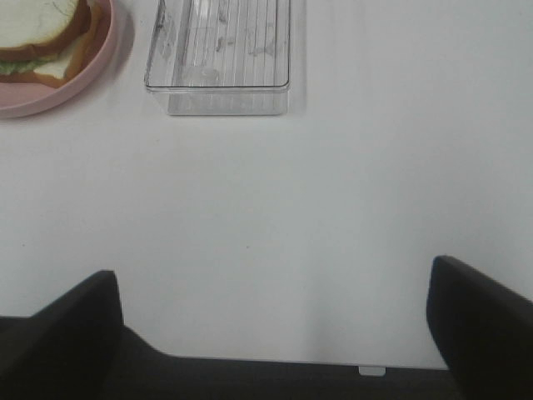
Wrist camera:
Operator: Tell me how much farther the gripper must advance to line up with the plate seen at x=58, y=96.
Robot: 0.317 meters
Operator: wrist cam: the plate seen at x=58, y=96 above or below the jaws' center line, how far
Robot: 0.006 meters up
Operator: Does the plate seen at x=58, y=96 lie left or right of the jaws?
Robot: left
